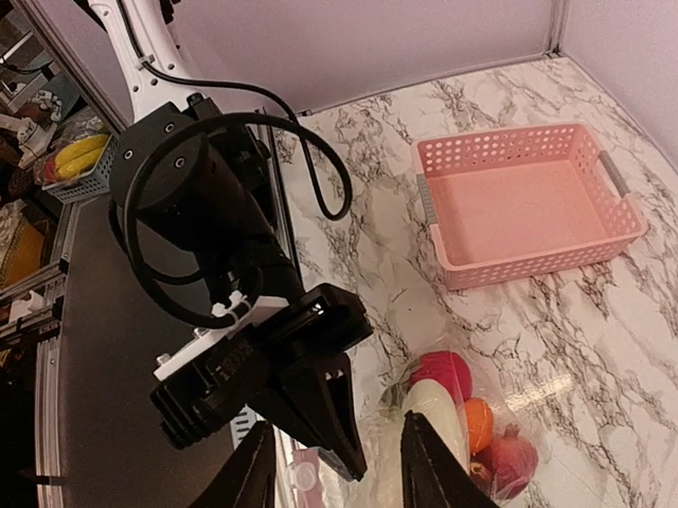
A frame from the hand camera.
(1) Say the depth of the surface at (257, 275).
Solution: 8.2 in or so.
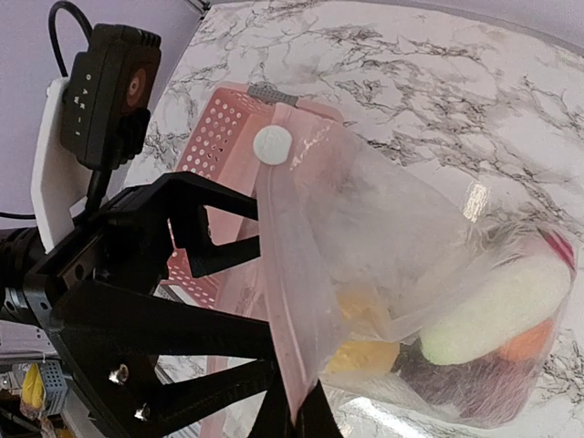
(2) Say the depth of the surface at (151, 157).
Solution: 23.4 in or so.
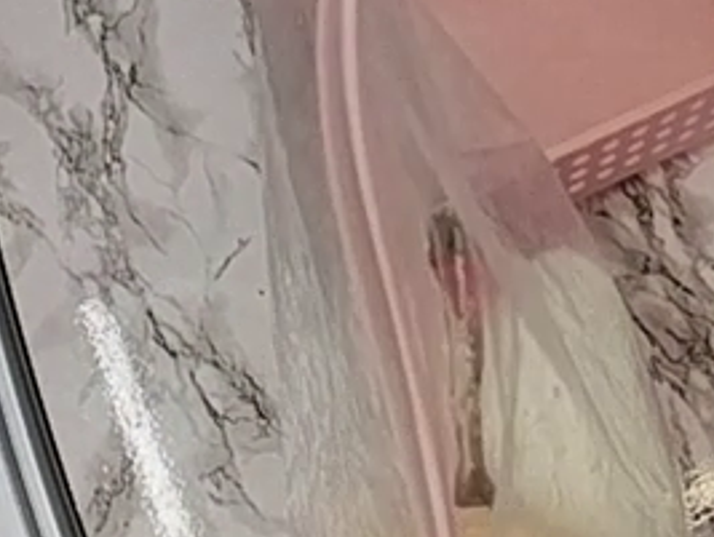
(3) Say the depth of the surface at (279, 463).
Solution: 16.5 in or so.
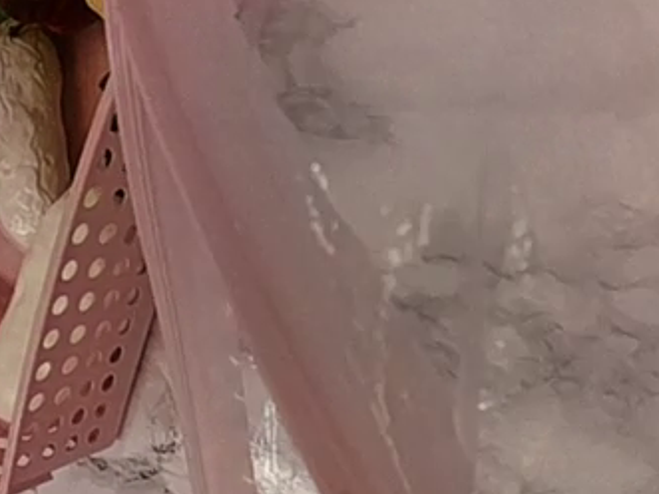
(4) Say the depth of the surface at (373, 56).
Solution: 10.9 in or so.
